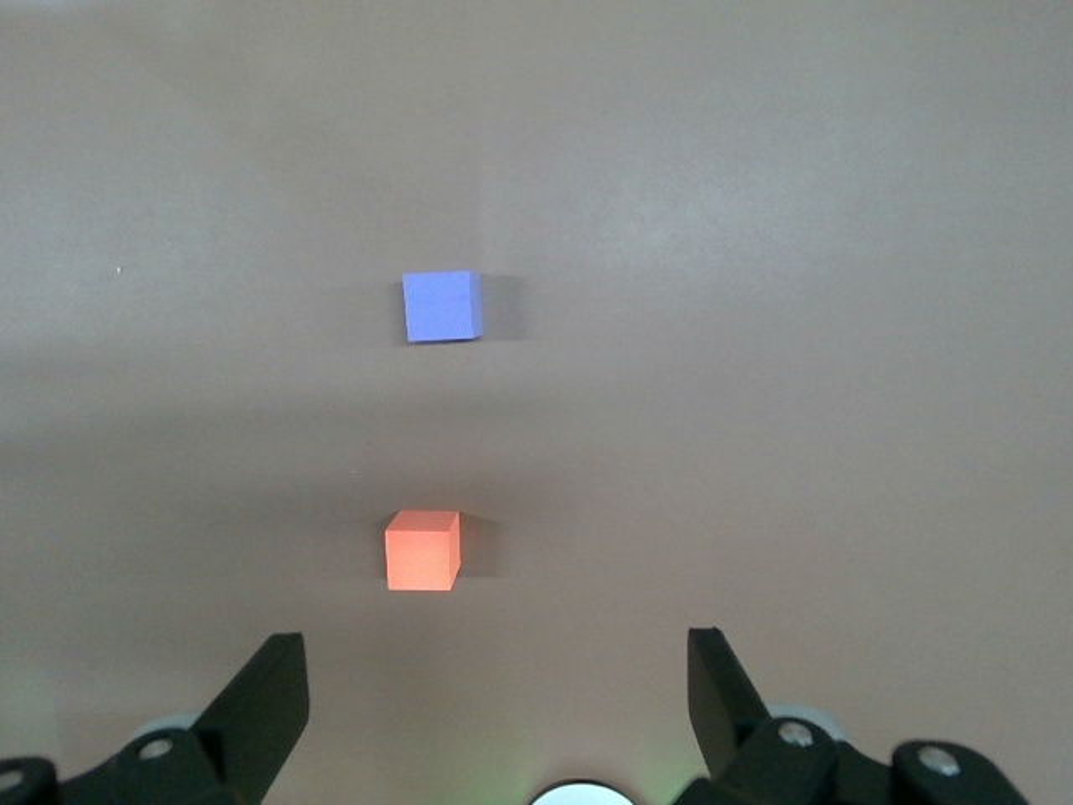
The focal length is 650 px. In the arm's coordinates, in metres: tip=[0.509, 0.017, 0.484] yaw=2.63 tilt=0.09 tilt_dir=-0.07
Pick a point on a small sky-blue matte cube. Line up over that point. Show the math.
Small sky-blue matte cube: pixel (441, 297)
Where the gripper would land: (566, 389)
Gap right in the picture ≈ -0.107 m
Gap up in the picture ≈ 0.090 m
Picture right, in the arm's axes = (cos(yaw), sin(yaw)) = (cos(2.63), sin(2.63)) = (-0.872, 0.490)
Picture up, in the arm's axes = (-sin(yaw), cos(yaw)) = (-0.490, -0.872)
Move = gap right × picture right + gap up × picture up = -0.107 × (-0.872, 0.490) + 0.090 × (-0.490, -0.872) = (0.049, -0.131) m
Target = tip + move = (0.509, 0.017) + (0.049, -0.131) = (0.558, -0.114) m
Distance to move = √(0.049² + (-0.131)²) = 0.140 m
Lined up to begin with (within 0.02 m)? 0.140 ≥ 0.02, so no
